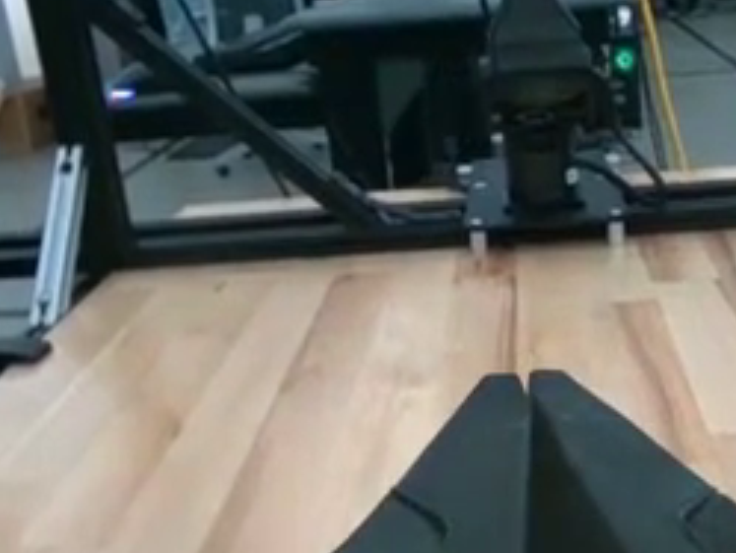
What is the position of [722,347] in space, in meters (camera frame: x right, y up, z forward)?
(0.207, -0.041, 0.543)

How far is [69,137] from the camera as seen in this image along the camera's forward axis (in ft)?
2.549

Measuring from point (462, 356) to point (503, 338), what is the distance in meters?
0.032

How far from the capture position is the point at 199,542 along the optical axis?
433 millimetres

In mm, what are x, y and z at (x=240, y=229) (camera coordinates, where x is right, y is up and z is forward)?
(-107, 41, 834)

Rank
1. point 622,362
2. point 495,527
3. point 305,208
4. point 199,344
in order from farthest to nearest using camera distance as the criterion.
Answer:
point 305,208 > point 199,344 > point 622,362 > point 495,527

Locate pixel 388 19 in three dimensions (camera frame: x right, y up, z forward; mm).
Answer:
(29, 324, 1198)

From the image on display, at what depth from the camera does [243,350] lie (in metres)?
0.628

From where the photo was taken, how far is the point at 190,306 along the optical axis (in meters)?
0.718

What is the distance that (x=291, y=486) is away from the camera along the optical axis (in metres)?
0.467

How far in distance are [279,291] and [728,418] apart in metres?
0.357

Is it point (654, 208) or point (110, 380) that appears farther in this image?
point (654, 208)

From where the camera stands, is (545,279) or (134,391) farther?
(545,279)

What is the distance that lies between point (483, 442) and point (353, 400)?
1.512 feet

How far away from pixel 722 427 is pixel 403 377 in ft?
0.602

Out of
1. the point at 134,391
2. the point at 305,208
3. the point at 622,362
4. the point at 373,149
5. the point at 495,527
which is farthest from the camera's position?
the point at 373,149

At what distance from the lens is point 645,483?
0.075 metres

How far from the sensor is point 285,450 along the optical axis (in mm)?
498

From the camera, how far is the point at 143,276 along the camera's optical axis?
2.627 ft

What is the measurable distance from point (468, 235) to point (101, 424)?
334mm

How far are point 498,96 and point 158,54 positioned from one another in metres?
0.266

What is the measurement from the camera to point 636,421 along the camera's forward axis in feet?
1.569

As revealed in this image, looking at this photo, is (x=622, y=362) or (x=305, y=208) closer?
(x=622, y=362)
